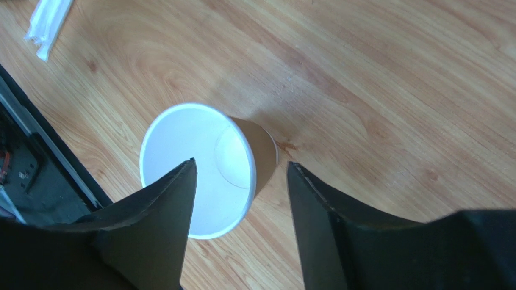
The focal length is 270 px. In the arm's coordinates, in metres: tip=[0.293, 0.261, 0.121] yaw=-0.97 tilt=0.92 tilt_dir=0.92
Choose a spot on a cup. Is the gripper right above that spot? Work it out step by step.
Cup: at (176, 141)
Where the gripper would land: (250, 165)
Error right in the image: about -0.064 m
Error up in the image: about 0.013 m
Image right, in the arm's axes = (cos(yaw), sin(yaw)) = (cos(-0.97), sin(-0.97)) = (0.565, -0.825)
Image up, in the arm's axes = (-sin(yaw), cos(yaw)) = (0.825, 0.565)
Move = error right * image right + error up * image up = -0.064 * (0.565, -0.825) + 0.013 * (0.825, 0.565) = (-0.025, 0.060) m
New position = tip + move = (0.293, 0.261) + (-0.025, 0.060) = (0.268, 0.321) m
Distance to move = sqrt((-0.025)^2 + 0.060^2) = 0.065 m
Lined up (within 0.02 m)? 0.065 >= 0.02, so no
